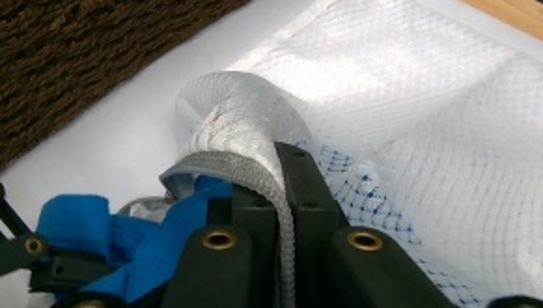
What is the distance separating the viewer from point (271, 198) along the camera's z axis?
86 mm

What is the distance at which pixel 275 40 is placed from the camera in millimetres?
286

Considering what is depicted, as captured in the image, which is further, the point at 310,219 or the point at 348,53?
the point at 348,53

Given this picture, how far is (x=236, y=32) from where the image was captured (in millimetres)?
292

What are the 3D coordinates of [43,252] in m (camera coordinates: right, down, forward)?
(-0.070, 0.030, 0.117)

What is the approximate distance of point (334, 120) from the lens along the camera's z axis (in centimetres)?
25.2

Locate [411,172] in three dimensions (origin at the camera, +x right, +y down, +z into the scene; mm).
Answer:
(78, 11, 235)

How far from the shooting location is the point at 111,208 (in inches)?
8.59

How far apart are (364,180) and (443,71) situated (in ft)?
0.324

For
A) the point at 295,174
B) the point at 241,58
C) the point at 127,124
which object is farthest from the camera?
the point at 241,58

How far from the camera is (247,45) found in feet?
0.934

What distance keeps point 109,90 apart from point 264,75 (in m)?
0.101

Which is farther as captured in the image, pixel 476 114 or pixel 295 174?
pixel 476 114

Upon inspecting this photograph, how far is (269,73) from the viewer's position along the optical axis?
27.0 cm

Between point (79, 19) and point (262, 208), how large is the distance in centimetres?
17.6

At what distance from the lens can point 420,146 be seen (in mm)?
244

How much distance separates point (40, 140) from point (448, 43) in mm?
273

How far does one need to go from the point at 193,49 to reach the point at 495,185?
0.205m

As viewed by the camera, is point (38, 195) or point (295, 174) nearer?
point (295, 174)

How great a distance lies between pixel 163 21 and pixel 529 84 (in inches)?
9.02

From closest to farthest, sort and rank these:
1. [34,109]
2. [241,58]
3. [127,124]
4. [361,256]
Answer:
1. [361,256]
2. [34,109]
3. [127,124]
4. [241,58]

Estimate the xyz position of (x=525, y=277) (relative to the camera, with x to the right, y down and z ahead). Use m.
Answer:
(0.122, 0.060, 0.206)

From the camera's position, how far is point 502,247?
0.702 feet
